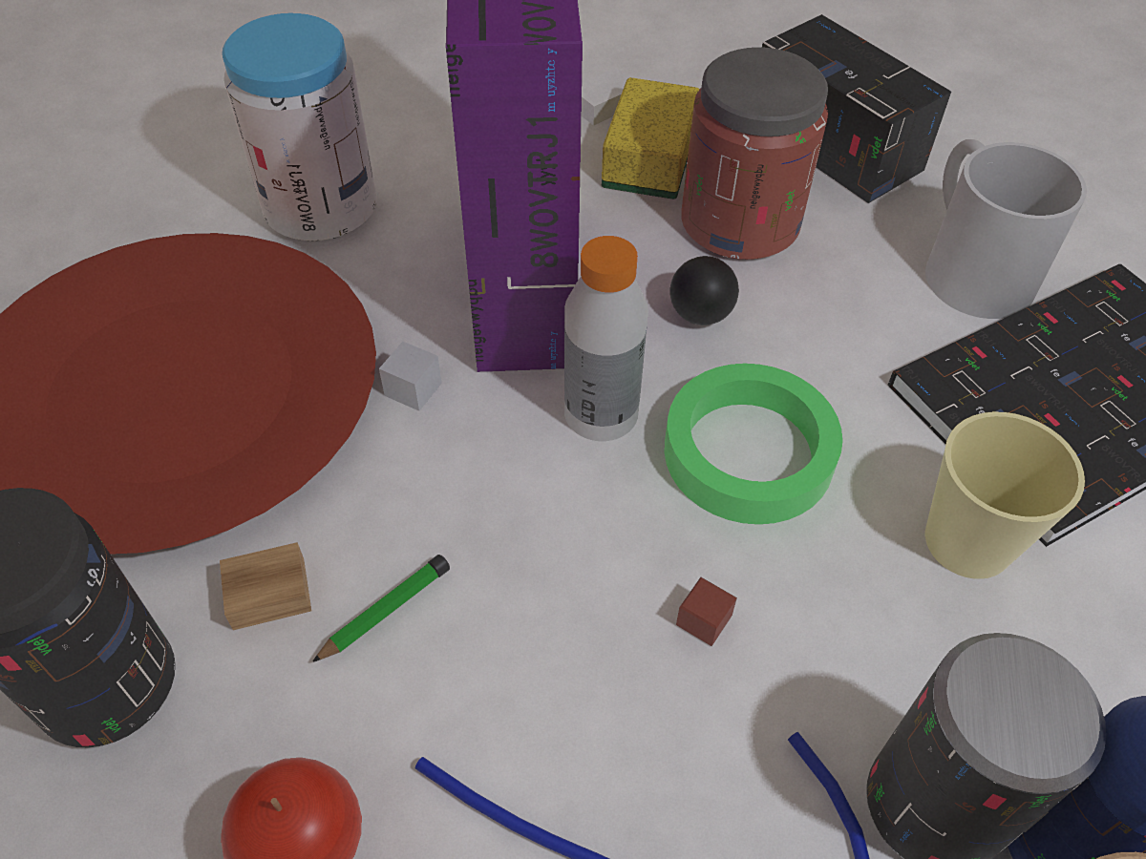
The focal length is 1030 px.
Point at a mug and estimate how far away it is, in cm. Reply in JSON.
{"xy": [993, 240], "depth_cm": 65.3}
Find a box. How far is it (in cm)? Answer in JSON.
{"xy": [518, 171], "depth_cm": 54.2}
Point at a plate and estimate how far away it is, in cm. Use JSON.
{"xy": [180, 385], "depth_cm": 65.3}
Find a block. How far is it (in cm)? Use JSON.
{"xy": [602, 95], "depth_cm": 82.3}
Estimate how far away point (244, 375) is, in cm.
65.8
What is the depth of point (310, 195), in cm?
70.2
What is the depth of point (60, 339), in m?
0.67
